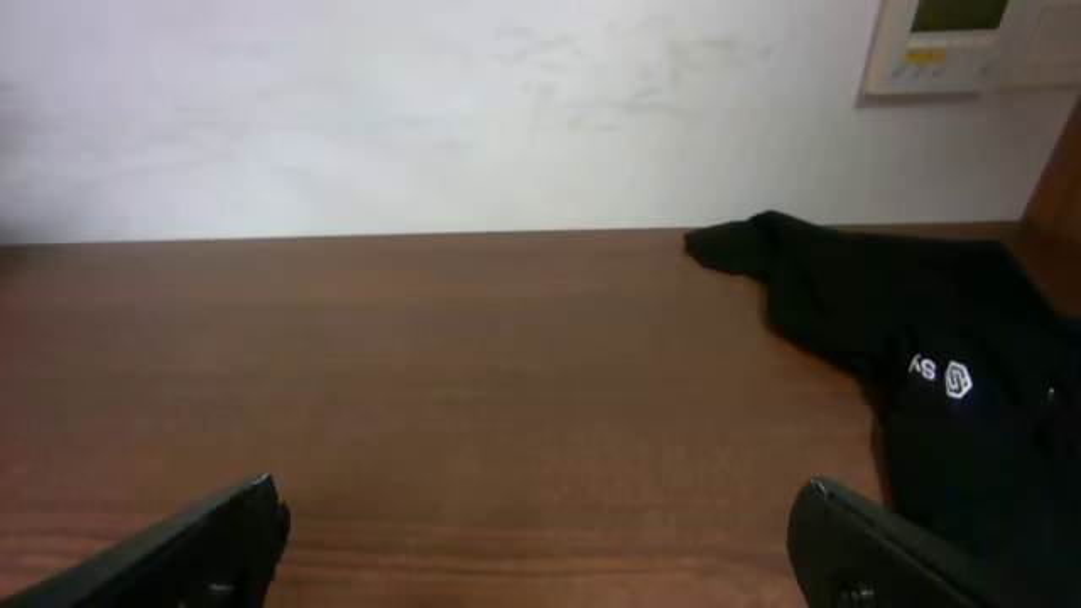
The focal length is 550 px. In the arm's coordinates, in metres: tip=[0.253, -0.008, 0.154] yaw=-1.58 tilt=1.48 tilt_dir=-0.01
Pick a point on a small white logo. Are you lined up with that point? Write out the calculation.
Small white logo: at (958, 380)
Where the gripper would land if it went straight down: below the picture
Gap right in the picture ≈ 0.260 m
Gap up in the picture ≈ 0.208 m
Picture right, in the arm's axes = (cos(yaw), sin(yaw)) = (cos(-1.58), sin(-1.58)) = (-0.009, -1.000)
Picture up, in the arm's axes = (-sin(yaw), cos(yaw)) = (1.000, -0.009)
Move = gap right · picture right + gap up · picture up = 0.260 · (-0.009, -1.000) + 0.208 · (1.000, -0.009) = (0.206, -0.262) m
Goal = tip + move = (0.253, -0.008) + (0.206, -0.262) = (0.459, -0.270) m
Length of the move = √(0.206² + (-0.262)²) = 0.333 m
Lined up (within 0.02 m)? 0.333 ≥ 0.02, so no
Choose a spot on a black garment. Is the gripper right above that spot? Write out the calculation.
Black garment: at (948, 340)
Where the gripper would land if it went straight down: below the picture
Gap right in the picture ≈ 0.267 m
Gap up in the picture ≈ 0.235 m
Picture right, in the arm's axes = (cos(yaw), sin(yaw)) = (cos(-1.58), sin(-1.58)) = (-0.009, -1.000)
Picture up, in the arm's axes = (-sin(yaw), cos(yaw)) = (1.000, -0.009)
Move = gap right · picture right + gap up · picture up = 0.267 · (-0.009, -1.000) + 0.235 · (1.000, -0.009) = (0.233, -0.269) m
Goal = tip + move = (0.253, -0.008) + (0.233, -0.269) = (0.486, -0.277) m
Length of the move = √(0.233² + (-0.269)²) = 0.356 m
Lined up (within 0.02 m)? 0.356 ≥ 0.02, so no
